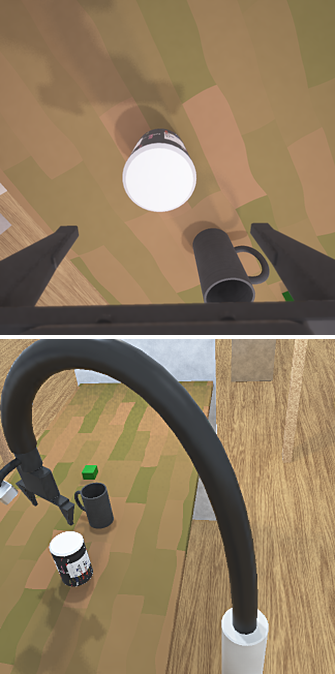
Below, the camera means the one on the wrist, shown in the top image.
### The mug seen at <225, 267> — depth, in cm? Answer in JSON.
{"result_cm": 26.6}

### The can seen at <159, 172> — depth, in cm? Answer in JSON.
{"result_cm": 19.4}

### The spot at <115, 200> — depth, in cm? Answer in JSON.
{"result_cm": 32.5}

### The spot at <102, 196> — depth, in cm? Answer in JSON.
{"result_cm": 32.1}

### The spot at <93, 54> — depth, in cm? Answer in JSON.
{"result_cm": 25.7}

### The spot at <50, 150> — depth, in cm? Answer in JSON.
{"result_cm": 29.5}

